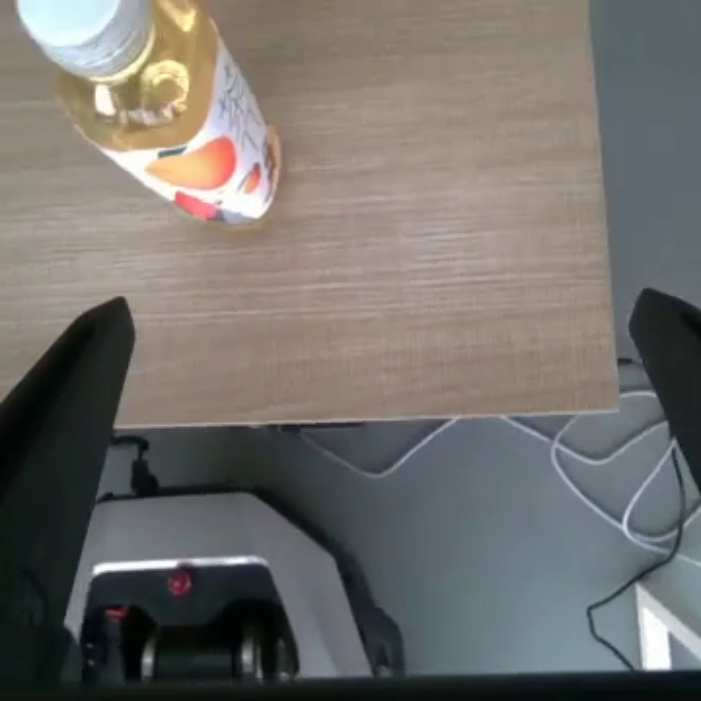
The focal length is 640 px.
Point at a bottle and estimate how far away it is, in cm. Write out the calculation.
Location: (156, 96)
Edge pixels: (88, 138), (230, 58)
Span in the image = sqrt((230 - 88)^2 + (138 - 58)^2) = 163 px
True span ≈ 6.5 cm
Distance = focal length * true span / span in the image = 640 * 6.5 / 163 = 25.5 cm
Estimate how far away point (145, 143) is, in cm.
25.3
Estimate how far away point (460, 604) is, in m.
1.04
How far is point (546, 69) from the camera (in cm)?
36.7
